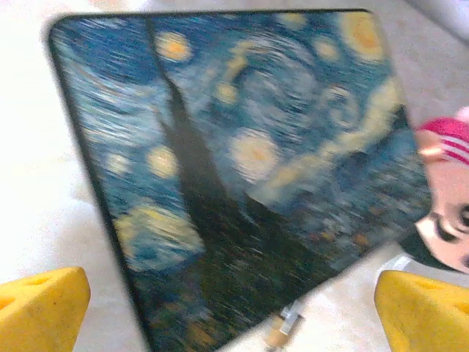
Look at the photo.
<question>Suppose you list the objects from nearest to farthest relative to the camera. Is the box lid at (242,147) listed later than the padlock at (282,331)?</question>
<answer>no</answer>
<question>Scrolling through this picture from its upper end, which of the padlock at (282,331) or the box lid at (242,147) do you come across first?</question>
<answer>the box lid</answer>
<question>Which would a lidar pulse from the camera bounce back from sooner: the padlock at (282,331) or the box lid at (242,147)?</question>
<answer>the box lid</answer>
